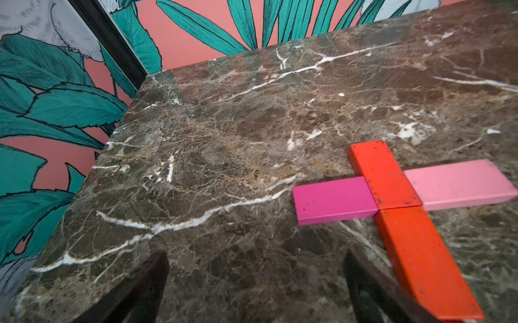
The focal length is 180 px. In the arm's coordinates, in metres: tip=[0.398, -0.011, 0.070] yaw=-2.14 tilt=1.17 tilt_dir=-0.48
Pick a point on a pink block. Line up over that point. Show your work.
Pink block: pixel (464, 184)
Spot straight below the gripper: (270, 276)
Gap right in the picture ≈ 0.154 m
Gap up in the picture ≈ 0.051 m
Picture right, in the arm's axes = (cos(yaw), sin(yaw)) = (cos(-2.14), sin(-2.14)) = (-0.539, -0.842)
Picture up, in the arm's axes = (-sin(yaw), cos(yaw)) = (0.842, -0.539)
Move = gap right * picture right + gap up * picture up = 0.154 * (-0.539, -0.842) + 0.051 * (0.842, -0.539) = (-0.040, -0.157) m
New position = tip + move = (0.398, -0.011) + (-0.040, -0.157) = (0.358, -0.168) m
Distance to move = sqrt((-0.040)^2 + (-0.157)^2) = 0.162 m
Lined up before the move (within 0.02 m)? 0.162 >= 0.02, so no
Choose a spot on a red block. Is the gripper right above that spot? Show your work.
Red block: pixel (371, 157)
Spot straight below the gripper: (270, 276)
Gap right in the picture ≈ 0.099 m
Gap up in the picture ≈ 0.082 m
Picture right, in the arm's axes = (cos(yaw), sin(yaw)) = (cos(-2.14), sin(-2.14)) = (-0.539, -0.842)
Picture up, in the arm's axes = (-sin(yaw), cos(yaw)) = (0.842, -0.539)
Move = gap right * picture right + gap up * picture up = 0.099 * (-0.539, -0.842) + 0.082 * (0.842, -0.539) = (0.016, -0.128) m
New position = tip + move = (0.398, -0.011) + (0.016, -0.128) = (0.414, -0.139) m
Distance to move = sqrt(0.016^2 + (-0.128)^2) = 0.129 m
Lined up (within 0.02 m)? 0.129 >= 0.02, so no
